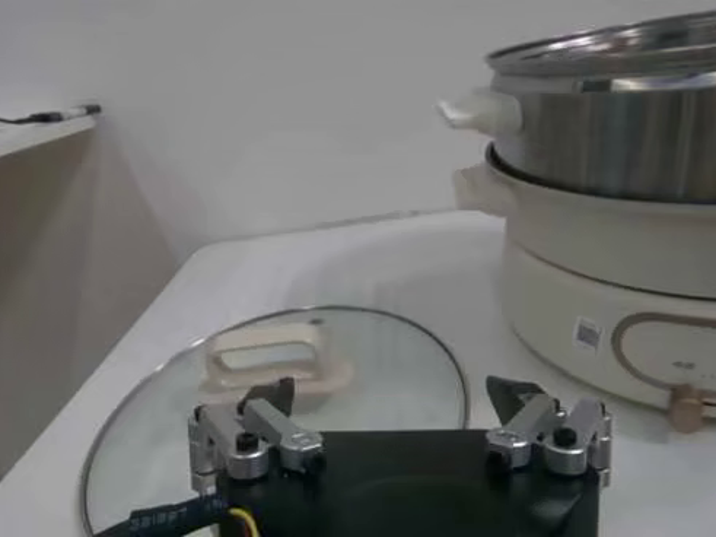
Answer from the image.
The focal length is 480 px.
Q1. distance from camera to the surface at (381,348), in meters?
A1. roughly 0.413m

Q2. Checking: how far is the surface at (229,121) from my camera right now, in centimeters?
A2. roughly 65.0cm

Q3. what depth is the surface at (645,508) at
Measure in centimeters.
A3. roughly 25.1cm

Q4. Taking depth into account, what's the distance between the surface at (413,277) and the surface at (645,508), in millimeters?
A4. roughly 315mm

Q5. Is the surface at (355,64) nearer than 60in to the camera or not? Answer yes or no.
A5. yes

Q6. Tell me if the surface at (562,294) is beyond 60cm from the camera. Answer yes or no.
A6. no

